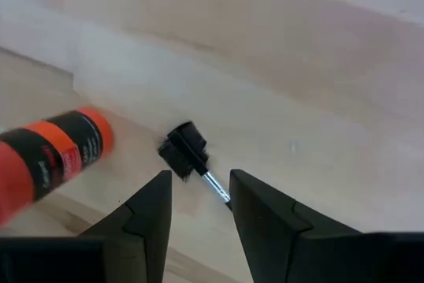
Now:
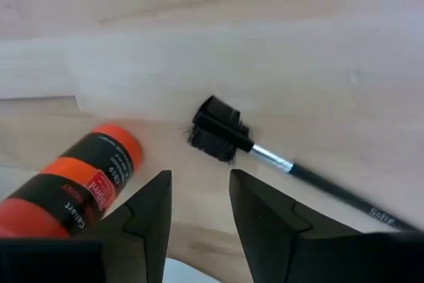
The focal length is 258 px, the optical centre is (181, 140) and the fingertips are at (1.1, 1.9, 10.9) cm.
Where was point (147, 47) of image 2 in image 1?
[153, 63]
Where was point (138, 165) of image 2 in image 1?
[106, 154]
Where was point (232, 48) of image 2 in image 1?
[218, 92]
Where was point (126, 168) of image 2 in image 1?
[96, 152]
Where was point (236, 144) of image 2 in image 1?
[194, 166]
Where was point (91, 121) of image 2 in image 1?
[77, 100]
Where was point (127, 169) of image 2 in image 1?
[96, 153]
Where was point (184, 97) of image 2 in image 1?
[166, 113]
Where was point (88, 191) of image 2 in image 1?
[61, 159]
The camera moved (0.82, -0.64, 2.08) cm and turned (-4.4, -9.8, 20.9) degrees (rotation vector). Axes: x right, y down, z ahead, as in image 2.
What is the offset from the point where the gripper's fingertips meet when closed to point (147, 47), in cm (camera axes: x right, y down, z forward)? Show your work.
Match in image 1: (153, 63)
Lens distortion: small
Corrected for the turn = (153, 63) rotated by (4.4, 9.8, -20.9) degrees = (167, 50)
Disparity in x = 167 - 147 = 20 px
Pixels from centre = 167 - 181 = -14 px
Depth = (focal length * move right - pixels from centre * move ahead) / disparity = (258 * 0.82 - (-14) * 2.08) / 20 = (211.56 - (-29.12)) / 20 = 240.68 / 20 = 12.0 cm
Right of the camera = (x - centre x) * depth / focal length = (147 - 181) * 12.0 / 258 = -1.6 cm
Down from the camera = (y - centre y) * depth / focal length = (47 - 140) * 12.0 / 258 = -4.3 cm
Offset = (right, down, depth) - fingertips = (-1.6, -4.3, 12.0) - (1.1, 1.9, 10.9) = (-2.7, -6.2, 1.1) cm
Between the fingers? no
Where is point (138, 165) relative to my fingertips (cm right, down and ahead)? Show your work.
Match in image 1: (106, 154)
Lens distortion: small
Corrected for the turn = (106, 154) rotated by (4.4, 9.8, -20.9) degrees = (157, 152)
Disparity in x = 157 - 138 = 19 px
Pixels from centre = 157 - 181 = -24 px
Depth = (focal length * move right - pixels from centre * move ahead) / disparity = (258 * 0.82 - (-24) * 2.08) / 19 = (211.56 - (-49.92)) / 19 = 261.48 / 19 = 13.8 cm
Right of the camera = (x - centre x) * depth / focal length = (138 - 181) * 13.8 / 258 = -2.3 cm
Down from the camera = (y - centre y) * depth / focal length = (165 - 140) * 13.8 / 258 = 1.3 cm
Offset = (right, down, depth) - fingertips = (-2.3, 1.3, 13.8) - (1.1, 1.9, 10.9) = (-3.4, -0.6, 2.9) cm
Between the fingers? no
